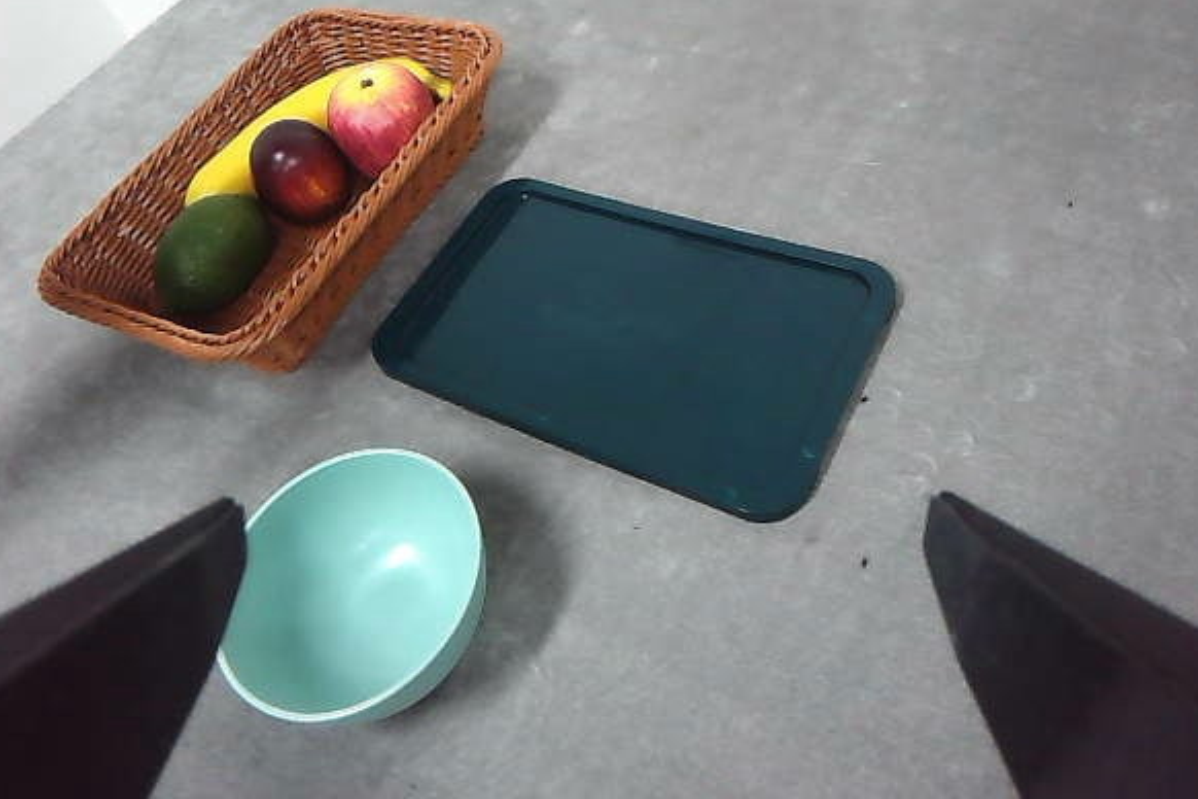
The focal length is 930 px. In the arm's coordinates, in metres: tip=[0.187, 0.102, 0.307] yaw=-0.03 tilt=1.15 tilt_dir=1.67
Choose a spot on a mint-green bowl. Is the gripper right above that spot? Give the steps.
Mint-green bowl: at (353, 583)
Where the gripper would land: below the image
Gap right in the image ≈ -0.185 m
Gap up in the image ≈ 0.146 m
Image right, in the arm's axes = (cos(yaw), sin(yaw)) = (cos(-0.03), sin(-0.03)) = (1.000, -0.030)
Image up, in the arm's axes = (-sin(yaw), cos(yaw)) = (0.030, 1.000)
Move = gap right × image right + gap up × image up = -0.185 × (1.000, -0.030) + 0.146 × (0.030, 1.000) = (-0.181, 0.152) m
Goal = tip + move = (0.187, 0.102) + (-0.181, 0.152) = (0.006, 0.254) m
Length of the move = √((-0.181)² + 0.152²) = 0.236 m
Lined up (within 0.02 m)? 0.236 ≥ 0.02, so no
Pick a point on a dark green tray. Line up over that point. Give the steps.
Dark green tray: at (641, 338)
Where the gripper would land: below the image
Gap right in the image ≈ -0.041 m
Gap up in the image ≈ 0.273 m
Image right, in the arm's axes = (cos(yaw), sin(yaw)) = (cos(-0.03), sin(-0.03)) = (1.000, -0.030)
Image up, in the arm's axes = (-sin(yaw), cos(yaw)) = (0.030, 1.000)
Move = gap right × image right + gap up × image up = -0.041 × (1.000, -0.030) + 0.273 × (0.030, 1.000) = (-0.033, 0.274) m
Goal = tip + move = (0.187, 0.102) + (-0.033, 0.274) = (0.154, 0.376) m
Length of the move = √((-0.033)² + 0.274²) = 0.276 m
Lined up before the move (within 0.02 m)? 0.276 ≥ 0.02, so no
